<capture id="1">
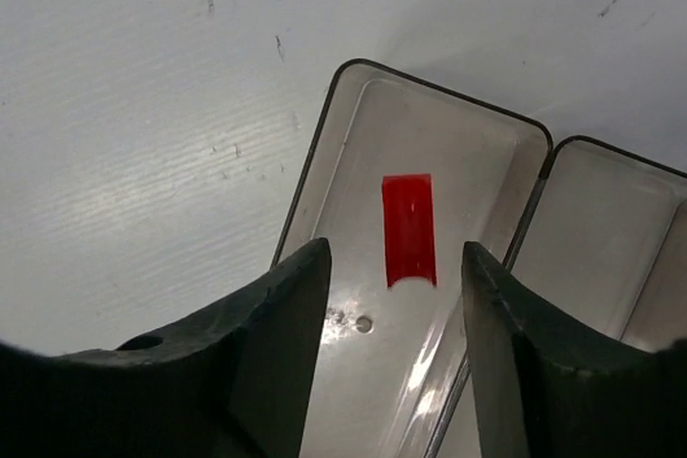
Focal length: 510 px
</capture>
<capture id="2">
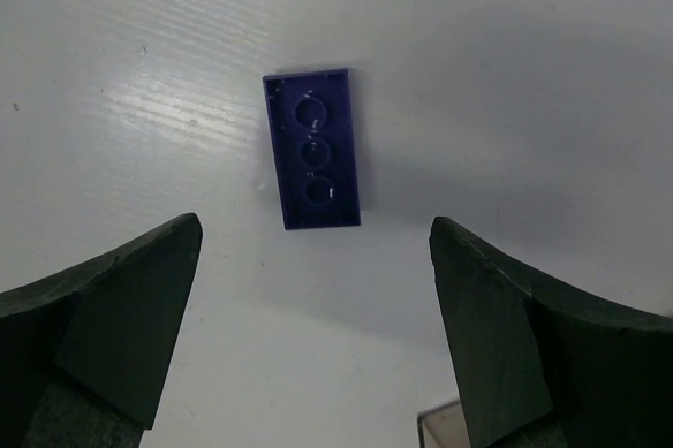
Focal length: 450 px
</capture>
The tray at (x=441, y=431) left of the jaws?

no

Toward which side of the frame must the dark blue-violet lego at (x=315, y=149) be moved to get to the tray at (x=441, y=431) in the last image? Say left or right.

right

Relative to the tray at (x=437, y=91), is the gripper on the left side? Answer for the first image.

yes

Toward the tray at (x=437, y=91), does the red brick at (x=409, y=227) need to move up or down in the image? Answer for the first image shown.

up

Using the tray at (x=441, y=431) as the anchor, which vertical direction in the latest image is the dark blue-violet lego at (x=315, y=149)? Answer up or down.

up

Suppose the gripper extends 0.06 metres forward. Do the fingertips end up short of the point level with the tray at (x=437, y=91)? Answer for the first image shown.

yes

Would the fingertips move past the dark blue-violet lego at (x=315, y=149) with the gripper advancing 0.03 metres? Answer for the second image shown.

no

